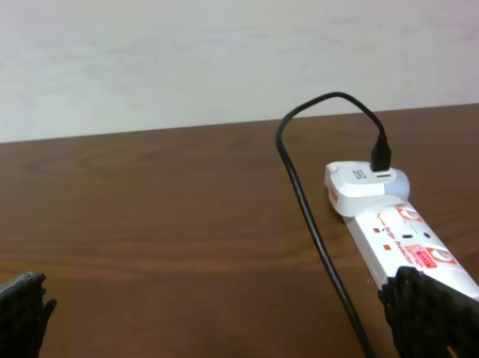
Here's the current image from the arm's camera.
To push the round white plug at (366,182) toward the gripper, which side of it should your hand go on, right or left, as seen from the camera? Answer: right
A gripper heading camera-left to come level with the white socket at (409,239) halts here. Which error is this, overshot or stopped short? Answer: overshot
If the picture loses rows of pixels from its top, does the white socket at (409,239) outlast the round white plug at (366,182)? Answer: yes
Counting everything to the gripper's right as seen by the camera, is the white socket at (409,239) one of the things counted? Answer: yes
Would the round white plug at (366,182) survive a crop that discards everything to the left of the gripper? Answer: yes
